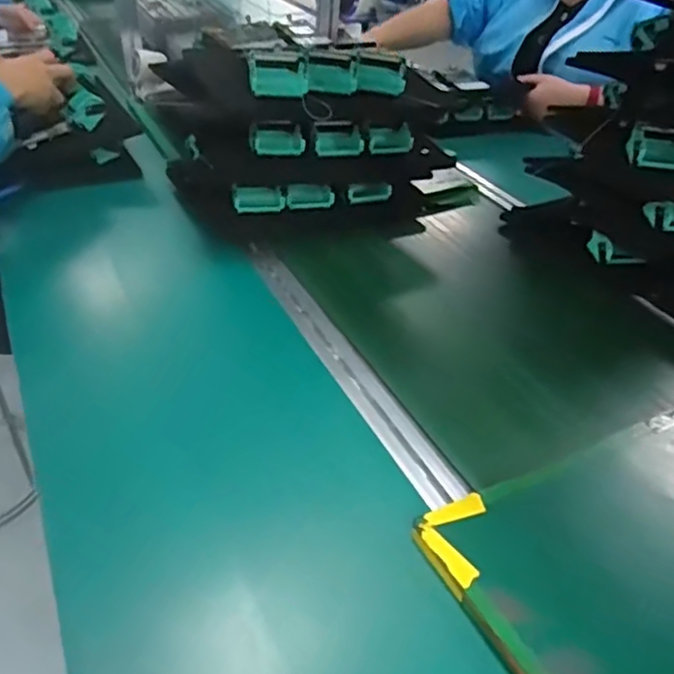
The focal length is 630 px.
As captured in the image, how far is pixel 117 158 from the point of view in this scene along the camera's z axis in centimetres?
109.0

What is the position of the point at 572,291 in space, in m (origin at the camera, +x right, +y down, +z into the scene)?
(0.331, -0.063, 0.888)

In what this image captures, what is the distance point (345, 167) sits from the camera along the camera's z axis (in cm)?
94.1

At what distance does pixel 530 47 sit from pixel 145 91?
848mm

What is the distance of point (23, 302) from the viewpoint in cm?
74.9

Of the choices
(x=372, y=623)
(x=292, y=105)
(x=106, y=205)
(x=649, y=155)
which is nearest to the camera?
(x=372, y=623)

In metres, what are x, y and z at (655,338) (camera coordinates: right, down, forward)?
(0.405, 0.002, 0.805)

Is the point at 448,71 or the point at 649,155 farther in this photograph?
the point at 448,71

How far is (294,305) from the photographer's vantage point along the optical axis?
806mm

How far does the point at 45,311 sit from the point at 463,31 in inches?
49.43

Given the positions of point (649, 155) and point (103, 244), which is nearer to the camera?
point (649, 155)

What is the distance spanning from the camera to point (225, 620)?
0.69 meters

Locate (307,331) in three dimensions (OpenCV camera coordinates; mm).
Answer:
(-35, -6, 759)

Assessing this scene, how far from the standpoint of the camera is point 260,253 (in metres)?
0.92

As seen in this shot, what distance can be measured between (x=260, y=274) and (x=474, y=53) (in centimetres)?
98.5

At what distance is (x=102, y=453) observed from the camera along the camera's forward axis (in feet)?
2.10

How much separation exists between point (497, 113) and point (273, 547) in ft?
3.78

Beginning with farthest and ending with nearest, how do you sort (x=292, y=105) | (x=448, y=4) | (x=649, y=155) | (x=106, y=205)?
(x=448, y=4), (x=106, y=205), (x=292, y=105), (x=649, y=155)

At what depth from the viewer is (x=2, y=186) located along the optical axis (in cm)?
101.7

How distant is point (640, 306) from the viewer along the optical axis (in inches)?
33.36

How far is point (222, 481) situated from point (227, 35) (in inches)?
34.32

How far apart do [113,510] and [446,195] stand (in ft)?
2.36

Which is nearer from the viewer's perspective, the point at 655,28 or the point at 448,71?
the point at 655,28
